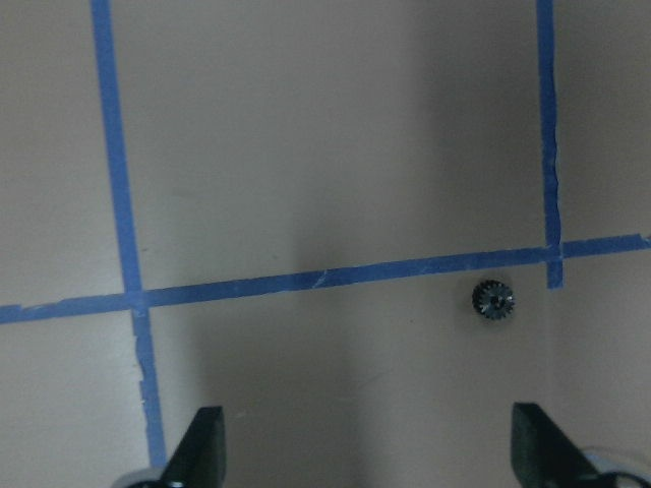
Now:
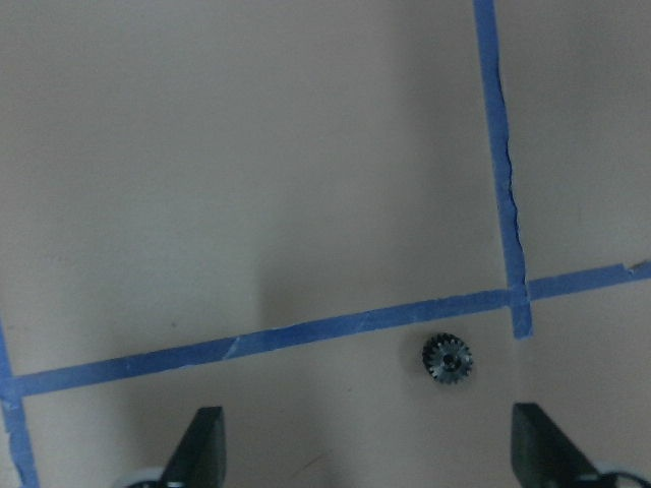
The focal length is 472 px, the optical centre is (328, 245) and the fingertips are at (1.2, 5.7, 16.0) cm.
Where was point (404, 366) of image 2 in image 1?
[457, 304]
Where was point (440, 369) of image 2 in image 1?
[487, 307]
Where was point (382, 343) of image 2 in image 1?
[441, 284]
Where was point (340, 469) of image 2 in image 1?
[398, 384]
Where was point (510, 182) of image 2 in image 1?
[554, 160]
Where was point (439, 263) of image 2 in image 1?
[491, 223]
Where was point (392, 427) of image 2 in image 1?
[444, 353]
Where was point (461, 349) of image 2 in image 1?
[505, 292]
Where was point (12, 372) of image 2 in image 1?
[142, 287]
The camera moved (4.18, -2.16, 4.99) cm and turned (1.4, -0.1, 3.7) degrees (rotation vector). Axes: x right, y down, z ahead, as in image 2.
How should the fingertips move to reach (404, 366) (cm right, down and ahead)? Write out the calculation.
Same point in image 1: (457, 304)
Lens distortion: small
Without the rotation = (457, 304) rotated by (-1.4, 0.1, -3.7) degrees = (462, 307)
Disparity in y = 307 - 366 = -59 px
Pixels from centre = 307 - 245 = 62 px
Depth = (focal length · move down - pixels from centre · move ahead) / disparity = (472 · (-2.16) - 62 · 4.99) / (-59) = (-1019.52 - 309.38) / (-59) = -1328.9 / (-59) = 22.5 cm
Right of the camera = (x - centre x) · depth / focal length = (404 - 328) · 22.5 / 472 = 3.6 cm
Down from the camera = (y - centre y) · depth / focal length = (366 - 245) · 22.5 / 472 = 5.8 cm
Offset = (right, down, depth) - fingertips = (3.6, 5.8, 22.5) - (1.2, 5.7, 16.0) = (2.4, 0.1, 6.5) cm
Between the fingers? no
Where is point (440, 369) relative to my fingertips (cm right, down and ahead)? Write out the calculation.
Same point in image 1: (487, 307)
Lens distortion: small
Without the rotation = (487, 307) rotated by (-1.4, 0.1, -3.7) degrees = (492, 308)
Disparity in y = 308 - 369 = -61 px
Pixels from centre = 308 - 245 = 63 px
Depth = (focal length · move down - pixels from centre · move ahead) / disparity = (472 · (-2.16) - 63 · 4.99) / (-61) = (-1019.52 - 314.37) / (-61) = -1333.89 / (-61) = 21.9 cm
Right of the camera = (x - centre x) · depth / focal length = (440 - 328) · 21.9 / 472 = 5.2 cm
Down from the camera = (y - centre y) · depth / focal length = (369 - 245) · 21.9 / 472 = 5.8 cm
Offset = (right, down, depth) - fingertips = (5.2, 5.8, 21.9) - (1.2, 5.7, 16.0) = (4.0, 0.1, 5.9) cm
Between the fingers? no
